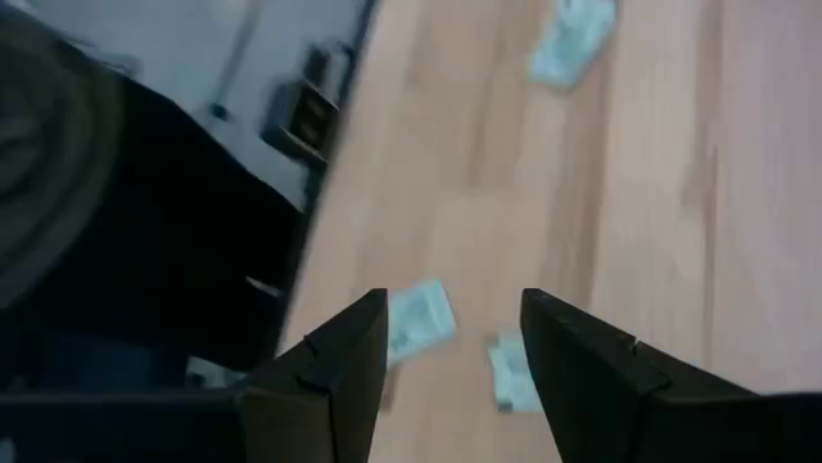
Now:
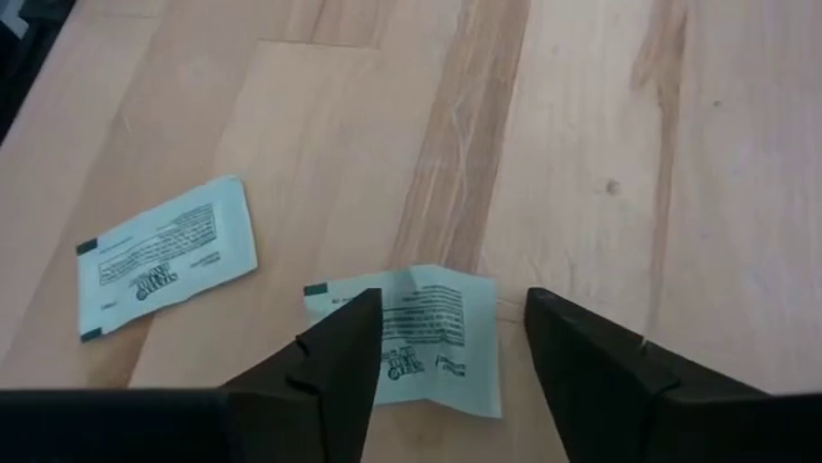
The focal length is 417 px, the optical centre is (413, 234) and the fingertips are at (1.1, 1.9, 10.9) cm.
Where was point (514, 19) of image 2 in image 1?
[598, 165]
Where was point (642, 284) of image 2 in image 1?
[698, 324]
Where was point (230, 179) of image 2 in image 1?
[434, 280]
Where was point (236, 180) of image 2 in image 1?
[438, 281]
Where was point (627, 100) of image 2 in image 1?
[680, 211]
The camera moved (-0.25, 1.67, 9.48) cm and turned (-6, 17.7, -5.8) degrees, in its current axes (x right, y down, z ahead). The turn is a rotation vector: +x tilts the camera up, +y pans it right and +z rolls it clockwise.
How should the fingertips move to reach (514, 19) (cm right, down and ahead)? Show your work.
Same point in image 1: (598, 165)
Lens distortion: small
With the camera's turn undone = (598, 165) rotated by (6, -17.7, 5.8) degrees = (468, 138)
Parallax in y = 138 - 19 = 119 px
Pixels from centre = 138 - 234 = -96 px
Depth = (focal length * move down - pixels from centre * move ahead) / parallax = (417 * 1.67 - (-96) * 9.48) / 119 = (696.39 - (-910.08)) / 119 = 1606.47 / 119 = 13.5 cm
Right of the camera = (x - centre x) * depth / focal length = (514 - 413) * 13.5 / 417 = 3.3 cm
Down from the camera = (y - centre y) * depth / focal length = (19 - 234) * 13.5 / 417 = -7.0 cm
Offset = (right, down, depth) - fingertips = (3.3, -7.0, 13.5) - (1.1, 1.9, 10.9) = (2.2, -8.9, 2.6) cm
Between the fingers? no
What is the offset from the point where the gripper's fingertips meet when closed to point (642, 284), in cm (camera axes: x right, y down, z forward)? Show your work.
Same point in image 1: (698, 324)
Lens distortion: small
With the camera's turn undone = (698, 324) rotated by (6, -17.7, 5.8) degrees = (528, 288)
Parallax in x = 528 - 642 = -114 px
Pixels from centre = 528 - 413 = 115 px
Depth = (focal length * move right - pixels from centre * move ahead) / parallax = (417 * (-0.25) - 115 * 9.48) / (-114) = (-104.25 - 1090.2) / (-114) = -1194.45 / (-114) = 10.5 cm
Right of the camera = (x - centre x) * depth / focal length = (642 - 413) * 10.5 / 417 = 5.8 cm
Down from the camera = (y - centre y) * depth / focal length = (284 - 234) * 10.5 / 417 = 1.3 cm
Offset = (right, down, depth) - fingertips = (5.8, 1.3, 10.5) - (1.1, 1.9, 10.9) = (4.7, -0.6, -0.4) cm
Between the fingers? maybe
